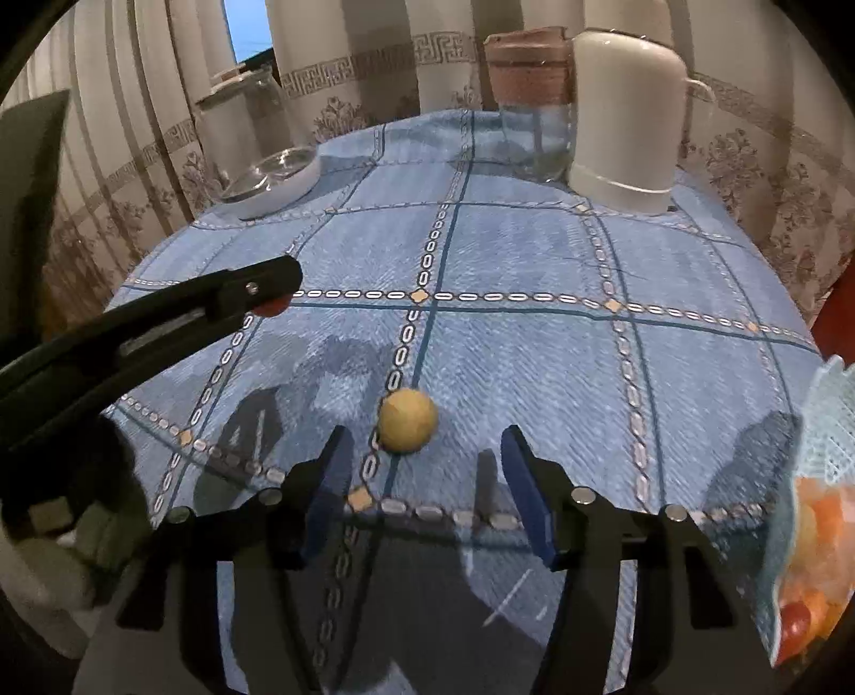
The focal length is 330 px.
- How broad is the round yellow fruit? [cm] No need to be exact. Don't use digits.
- Three centimetres.
- quick check: the white thermos or the round yellow fruit closer to cam?
- The round yellow fruit.
- Please give distance of the round yellow fruit located at (407,421) from the white thermos located at (626,118). [cm] No need to be exact. Don't use digits.
- Thirty centimetres.
